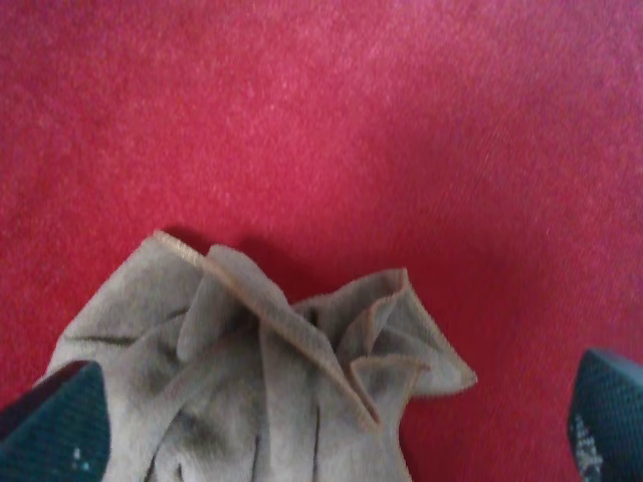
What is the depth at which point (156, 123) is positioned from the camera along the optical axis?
11.04 inches

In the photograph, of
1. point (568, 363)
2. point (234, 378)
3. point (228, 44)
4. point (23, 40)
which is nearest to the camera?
point (234, 378)

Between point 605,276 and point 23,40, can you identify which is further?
point 605,276

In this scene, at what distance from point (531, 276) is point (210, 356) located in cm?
18.5

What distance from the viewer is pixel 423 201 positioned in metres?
0.319

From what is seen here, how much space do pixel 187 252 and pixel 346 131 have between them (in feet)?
0.342

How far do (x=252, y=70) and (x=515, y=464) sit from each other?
0.777ft

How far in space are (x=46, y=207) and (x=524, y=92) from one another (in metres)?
0.259

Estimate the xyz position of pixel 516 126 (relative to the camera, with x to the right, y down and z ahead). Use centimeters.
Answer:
(11.1, -6.3, 34.6)

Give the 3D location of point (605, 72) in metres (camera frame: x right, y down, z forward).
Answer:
(0.172, -0.100, 0.373)

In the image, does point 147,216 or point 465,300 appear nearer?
point 147,216

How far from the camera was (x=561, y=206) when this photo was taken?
0.347m

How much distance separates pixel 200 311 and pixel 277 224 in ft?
0.206

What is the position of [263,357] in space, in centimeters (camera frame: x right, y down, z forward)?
(-2.1, 4.5, 23.0)

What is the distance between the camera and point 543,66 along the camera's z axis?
1.176 feet

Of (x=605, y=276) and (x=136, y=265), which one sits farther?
(x=605, y=276)

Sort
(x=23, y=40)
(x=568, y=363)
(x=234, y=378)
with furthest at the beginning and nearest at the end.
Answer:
(x=568, y=363)
(x=23, y=40)
(x=234, y=378)

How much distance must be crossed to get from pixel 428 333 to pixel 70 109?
19.2 centimetres

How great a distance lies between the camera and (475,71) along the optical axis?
34.2 centimetres

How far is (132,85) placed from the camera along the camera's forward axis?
0.280 metres

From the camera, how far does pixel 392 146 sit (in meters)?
0.318

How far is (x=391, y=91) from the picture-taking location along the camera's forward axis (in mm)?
323

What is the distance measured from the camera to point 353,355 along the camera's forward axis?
261 mm
